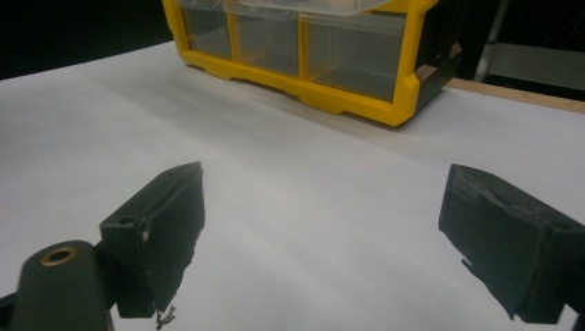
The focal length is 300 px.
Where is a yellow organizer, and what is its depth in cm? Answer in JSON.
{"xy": [366, 64], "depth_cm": 29.7}
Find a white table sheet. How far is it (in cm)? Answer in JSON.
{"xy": [326, 255], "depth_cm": 18.5}
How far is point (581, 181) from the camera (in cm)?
22.9
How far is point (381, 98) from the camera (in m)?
0.303
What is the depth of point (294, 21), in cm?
32.6
